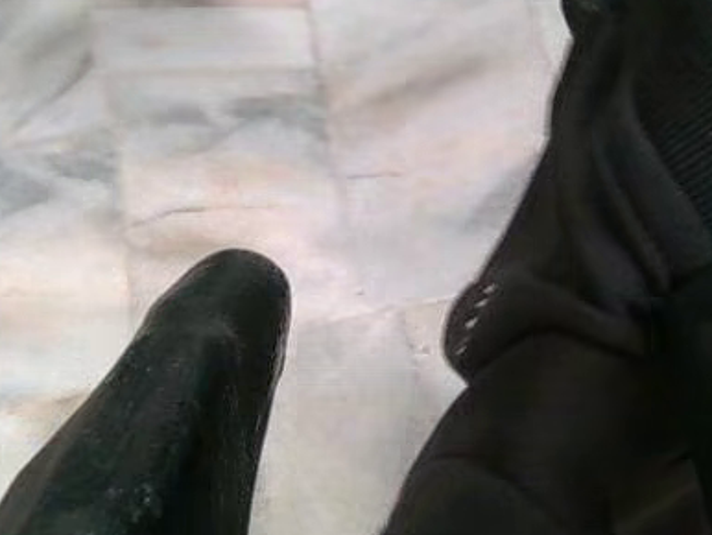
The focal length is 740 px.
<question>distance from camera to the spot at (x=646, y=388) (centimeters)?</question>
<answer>Approx. 10 cm</answer>
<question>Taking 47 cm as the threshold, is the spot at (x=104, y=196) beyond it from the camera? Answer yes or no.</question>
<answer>Yes</answer>
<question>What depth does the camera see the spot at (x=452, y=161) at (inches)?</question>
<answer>Approx. 38 in</answer>
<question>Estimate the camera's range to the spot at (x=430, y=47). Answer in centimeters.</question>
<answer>Approx. 103 cm</answer>
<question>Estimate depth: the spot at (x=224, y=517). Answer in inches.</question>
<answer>Approx. 3 in</answer>
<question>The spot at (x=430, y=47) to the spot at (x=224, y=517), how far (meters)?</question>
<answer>Approx. 1.02 m</answer>
